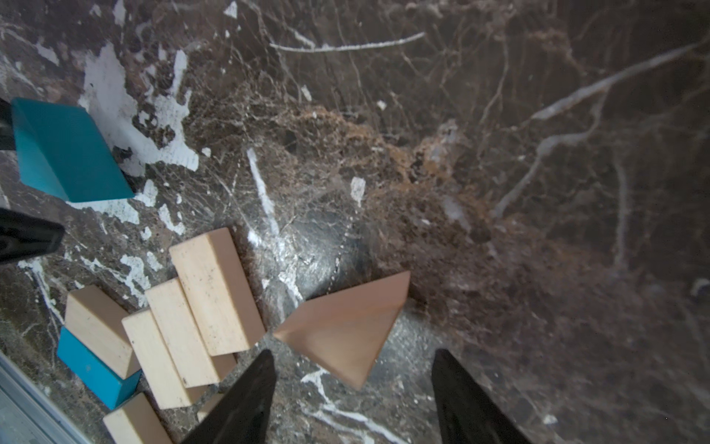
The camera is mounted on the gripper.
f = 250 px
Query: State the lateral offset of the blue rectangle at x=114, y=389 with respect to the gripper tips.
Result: Left 16.3 cm.
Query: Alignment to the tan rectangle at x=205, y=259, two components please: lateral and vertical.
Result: Left 7.5 cm / up 1.7 cm.
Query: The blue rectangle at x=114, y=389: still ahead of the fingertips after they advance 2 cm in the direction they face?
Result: Yep.
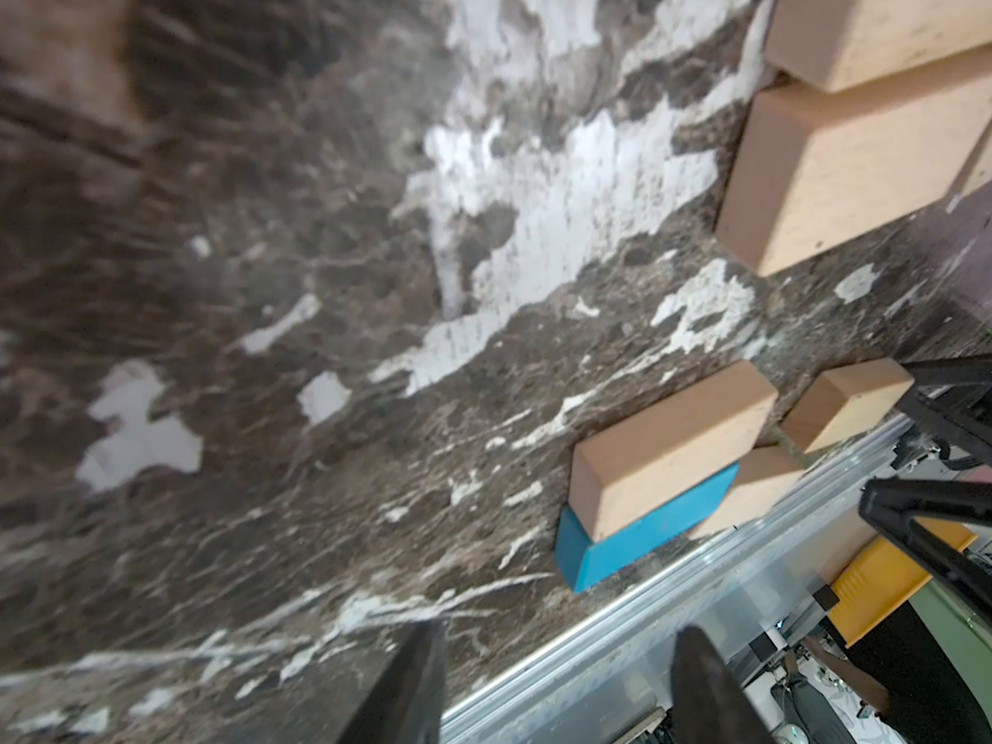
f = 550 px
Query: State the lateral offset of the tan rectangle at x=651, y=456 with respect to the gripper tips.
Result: Right 2.3 cm.
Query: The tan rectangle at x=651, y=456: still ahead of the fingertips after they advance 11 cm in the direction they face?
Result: Nope.
